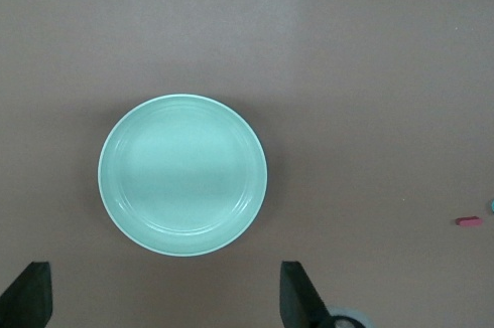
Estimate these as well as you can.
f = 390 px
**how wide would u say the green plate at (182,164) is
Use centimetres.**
Something like 19.8 centimetres.

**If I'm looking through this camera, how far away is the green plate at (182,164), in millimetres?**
Looks like 477 millimetres.

